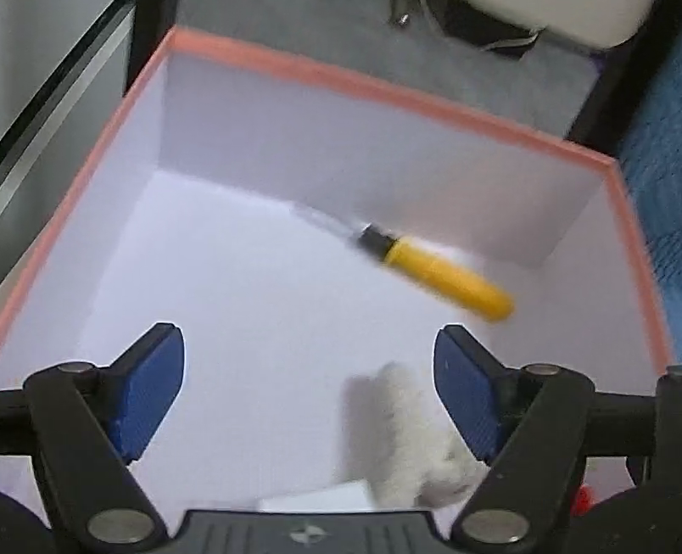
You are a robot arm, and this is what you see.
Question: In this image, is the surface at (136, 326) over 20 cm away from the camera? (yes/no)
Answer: yes

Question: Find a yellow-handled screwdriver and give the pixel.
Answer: (440, 282)

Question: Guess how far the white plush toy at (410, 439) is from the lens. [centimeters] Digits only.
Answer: 34.2

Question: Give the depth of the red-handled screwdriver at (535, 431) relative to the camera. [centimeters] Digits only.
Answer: red-handled screwdriver not found

